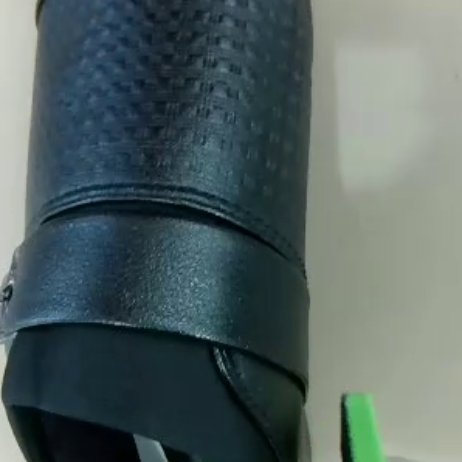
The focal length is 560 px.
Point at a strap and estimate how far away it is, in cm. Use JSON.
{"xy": [166, 275], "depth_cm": 9.5}
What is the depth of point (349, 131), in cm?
17.1
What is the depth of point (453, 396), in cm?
19.6
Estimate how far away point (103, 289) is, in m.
0.093
